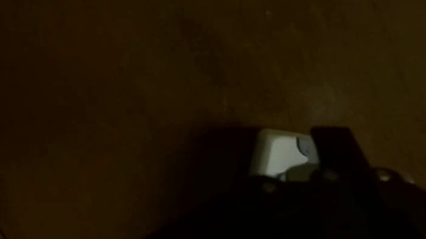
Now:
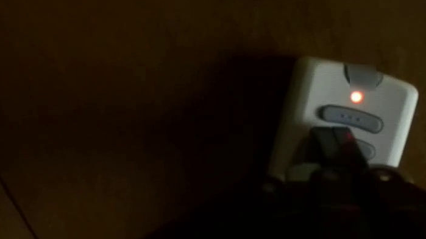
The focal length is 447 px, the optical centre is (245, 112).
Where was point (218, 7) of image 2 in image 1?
[192, 96]
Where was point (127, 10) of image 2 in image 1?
[115, 101]
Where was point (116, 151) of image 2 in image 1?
[108, 217]
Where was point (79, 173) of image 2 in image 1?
[76, 237]
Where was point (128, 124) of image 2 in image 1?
[118, 195]
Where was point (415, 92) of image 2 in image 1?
hidden
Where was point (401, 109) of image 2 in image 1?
hidden
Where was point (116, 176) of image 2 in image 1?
out of view
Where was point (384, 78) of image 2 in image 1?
hidden
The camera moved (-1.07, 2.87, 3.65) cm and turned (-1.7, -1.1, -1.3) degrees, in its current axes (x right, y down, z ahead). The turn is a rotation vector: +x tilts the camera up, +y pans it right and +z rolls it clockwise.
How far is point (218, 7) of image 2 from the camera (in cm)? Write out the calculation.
Same point in image 1: (192, 96)
Lens distortion: small
Corrected for the turn = (192, 96) rotated by (1.7, 1.1, 1.3) degrees = (201, 82)
Parallax in y = 82 − 7 = 75 px
Pixels from centre = 82 − 112 = -30 px
Depth = (focal length × move down − pixels from centre × move ahead) / parallax = (447 × 2.87 − (-30) × 3.65) / 75 = (1282.89 − (-109.5)) / 75 = 1392.39 / 75 = 18.6 cm
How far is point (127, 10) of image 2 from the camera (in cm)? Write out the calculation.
Same point in image 1: (115, 101)
Lens distortion: small
Corrected for the turn = (115, 101) rotated by (1.7, 1.1, 1.3) degrees = (125, 85)
Parallax in y = 85 − 10 = 75 px
Pixels from centre = 85 − 112 = -27 px
Depth = (focal length × move down − pixels from centre × move ahead) / parallax = (447 × 2.87 − (-27) × 3.65) / 75 = (1282.89 − (-98.55)) / 75 = 1381.44 / 75 = 18.4 cm
